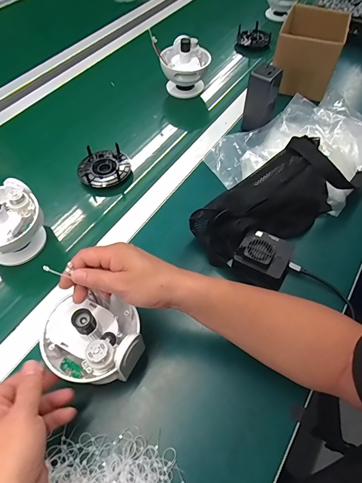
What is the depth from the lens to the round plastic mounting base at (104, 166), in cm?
64.7
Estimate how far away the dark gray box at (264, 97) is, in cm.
66.3
